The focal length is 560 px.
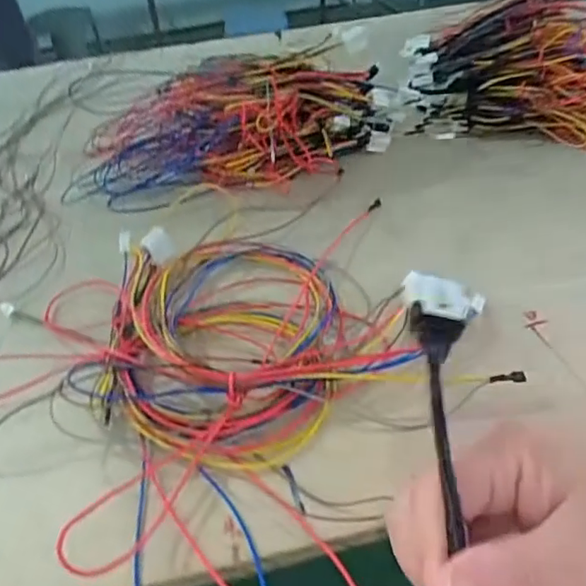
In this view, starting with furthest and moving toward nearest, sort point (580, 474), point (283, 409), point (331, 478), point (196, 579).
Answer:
point (283, 409), point (331, 478), point (196, 579), point (580, 474)

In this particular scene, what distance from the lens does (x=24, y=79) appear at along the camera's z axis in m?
1.088

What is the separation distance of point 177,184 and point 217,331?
290 mm

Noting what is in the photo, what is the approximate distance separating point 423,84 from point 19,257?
53.8cm

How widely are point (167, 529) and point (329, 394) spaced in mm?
143

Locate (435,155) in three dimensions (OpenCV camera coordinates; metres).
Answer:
(0.178, -0.173, 0.702)

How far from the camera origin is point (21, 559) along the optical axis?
12.29 inches

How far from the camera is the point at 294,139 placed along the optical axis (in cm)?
67.1

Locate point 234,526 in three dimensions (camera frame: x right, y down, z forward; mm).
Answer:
(-34, 136, 322)

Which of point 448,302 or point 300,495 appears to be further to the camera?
point 300,495

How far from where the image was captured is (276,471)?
0.350 metres

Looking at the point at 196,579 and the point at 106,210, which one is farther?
the point at 106,210

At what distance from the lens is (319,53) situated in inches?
26.88

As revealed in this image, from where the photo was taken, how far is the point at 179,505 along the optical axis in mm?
333

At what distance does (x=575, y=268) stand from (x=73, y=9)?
105.67 inches

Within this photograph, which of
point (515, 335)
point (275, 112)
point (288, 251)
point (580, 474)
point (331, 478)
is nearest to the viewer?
point (580, 474)

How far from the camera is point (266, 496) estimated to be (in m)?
0.338

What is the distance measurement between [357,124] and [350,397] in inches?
16.94

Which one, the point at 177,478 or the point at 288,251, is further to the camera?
the point at 288,251

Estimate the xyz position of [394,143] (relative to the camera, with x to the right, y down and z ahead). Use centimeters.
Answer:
(12.8, -19.0, 71.1)

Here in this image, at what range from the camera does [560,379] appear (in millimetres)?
394

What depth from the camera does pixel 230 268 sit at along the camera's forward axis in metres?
0.523

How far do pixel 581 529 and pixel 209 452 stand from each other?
233mm
